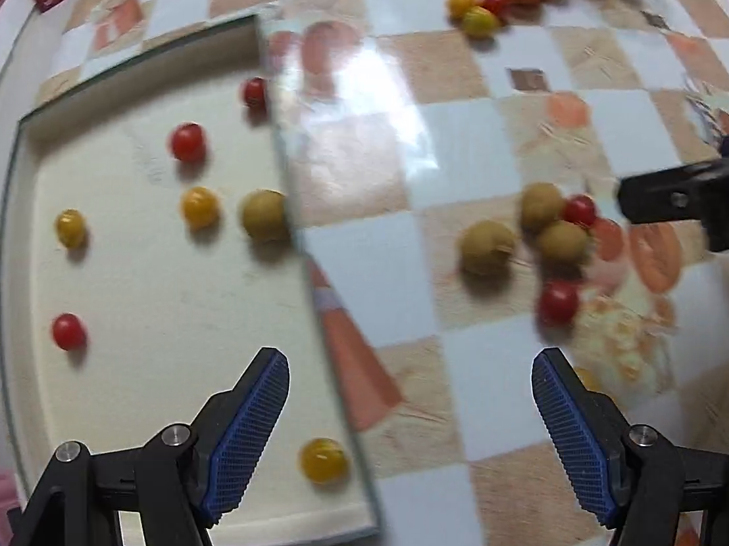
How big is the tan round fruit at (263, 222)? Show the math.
Physical size: about 2.5 cm
Edges: (259, 189), (266, 241)
Size in the image = sqrt((266 - 259)^2 + (241 - 189)^2) = 52 px
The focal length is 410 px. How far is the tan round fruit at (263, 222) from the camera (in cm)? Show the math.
Distance = focal length * physical size / size in the image = 410 * 2.5 / 52 = 19.7 cm
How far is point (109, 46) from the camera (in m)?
0.25
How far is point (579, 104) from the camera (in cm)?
23.9
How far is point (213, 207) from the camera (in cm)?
19.3
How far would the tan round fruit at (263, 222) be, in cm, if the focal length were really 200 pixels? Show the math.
Distance = focal length * physical size / size in the image = 200 * 2.5 / 52 = 9.6 cm
